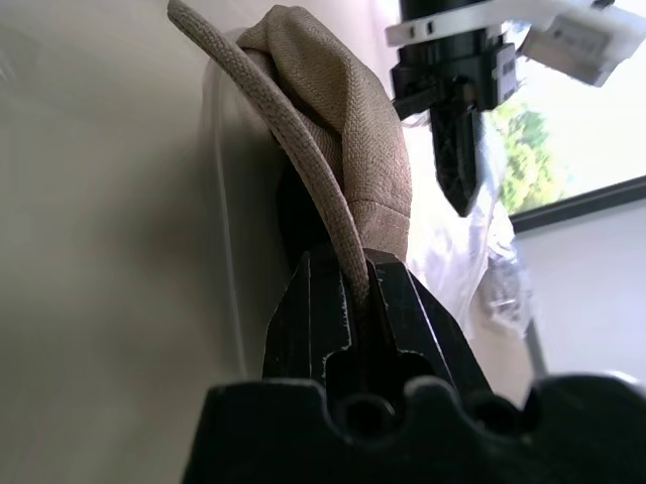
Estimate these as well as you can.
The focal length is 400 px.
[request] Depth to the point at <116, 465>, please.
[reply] Roughly 109mm from the viewpoint.
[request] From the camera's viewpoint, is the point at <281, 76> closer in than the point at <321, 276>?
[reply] no
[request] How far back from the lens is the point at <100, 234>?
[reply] Approximately 123mm.
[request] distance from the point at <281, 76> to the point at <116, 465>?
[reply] 131mm
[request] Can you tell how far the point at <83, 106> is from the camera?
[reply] The depth is 130mm.
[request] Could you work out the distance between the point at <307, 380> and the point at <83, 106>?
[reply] Somewhere around 120mm.
